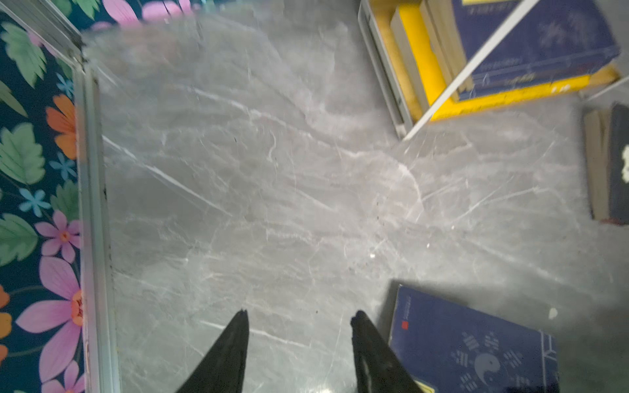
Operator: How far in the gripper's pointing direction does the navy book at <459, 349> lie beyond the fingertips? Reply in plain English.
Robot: Approx. 6.2 centimeters.
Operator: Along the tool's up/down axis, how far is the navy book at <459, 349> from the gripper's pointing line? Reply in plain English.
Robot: Around 12.6 centimeters down, I think.
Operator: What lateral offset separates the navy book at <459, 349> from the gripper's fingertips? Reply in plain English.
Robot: Around 14.7 centimeters right.
